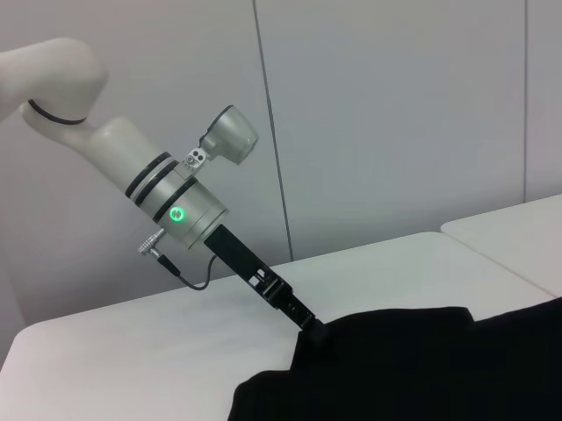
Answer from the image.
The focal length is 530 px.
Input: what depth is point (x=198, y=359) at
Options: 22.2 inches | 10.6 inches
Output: 22.2 inches
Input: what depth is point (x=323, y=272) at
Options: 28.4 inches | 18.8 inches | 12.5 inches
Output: 28.4 inches
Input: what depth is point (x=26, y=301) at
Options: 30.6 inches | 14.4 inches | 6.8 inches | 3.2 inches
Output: 30.6 inches
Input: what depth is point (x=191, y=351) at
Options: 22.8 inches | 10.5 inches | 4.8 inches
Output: 22.8 inches
